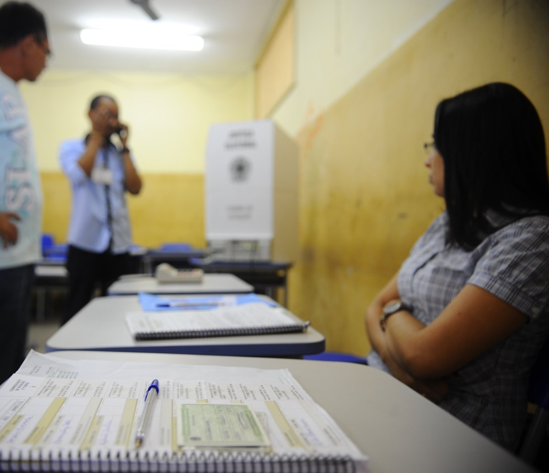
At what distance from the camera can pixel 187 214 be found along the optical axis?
5.94 m

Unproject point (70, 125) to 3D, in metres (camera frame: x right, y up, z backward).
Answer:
(-2.60, 1.41, -5.78)

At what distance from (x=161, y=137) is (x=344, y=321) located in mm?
4139

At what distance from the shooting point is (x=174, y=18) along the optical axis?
440 centimetres

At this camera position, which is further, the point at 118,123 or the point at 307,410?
the point at 118,123

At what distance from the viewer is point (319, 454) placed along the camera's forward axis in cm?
42

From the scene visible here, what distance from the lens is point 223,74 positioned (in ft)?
19.9

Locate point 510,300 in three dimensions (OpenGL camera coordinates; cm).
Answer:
(47, -13, -90)

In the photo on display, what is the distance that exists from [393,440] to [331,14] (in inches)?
115

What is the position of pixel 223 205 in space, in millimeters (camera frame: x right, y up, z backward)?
(-337, 204, -3020)

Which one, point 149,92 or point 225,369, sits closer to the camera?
point 225,369

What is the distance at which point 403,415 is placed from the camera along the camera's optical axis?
0.57 m

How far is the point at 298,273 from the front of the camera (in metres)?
3.89

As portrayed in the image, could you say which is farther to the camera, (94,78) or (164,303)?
(94,78)

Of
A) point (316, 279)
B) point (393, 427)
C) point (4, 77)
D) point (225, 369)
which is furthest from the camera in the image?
point (316, 279)

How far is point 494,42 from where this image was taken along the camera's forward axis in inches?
54.2

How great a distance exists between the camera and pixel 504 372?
3.22ft

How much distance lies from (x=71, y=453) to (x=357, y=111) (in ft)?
7.76

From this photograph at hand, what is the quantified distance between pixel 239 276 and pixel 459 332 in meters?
2.09

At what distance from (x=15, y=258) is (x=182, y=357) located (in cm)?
117

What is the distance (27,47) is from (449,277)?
5.63 feet

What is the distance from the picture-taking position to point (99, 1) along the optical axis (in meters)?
4.10

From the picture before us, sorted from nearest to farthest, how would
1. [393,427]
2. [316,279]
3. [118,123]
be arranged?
[393,427] < [118,123] < [316,279]
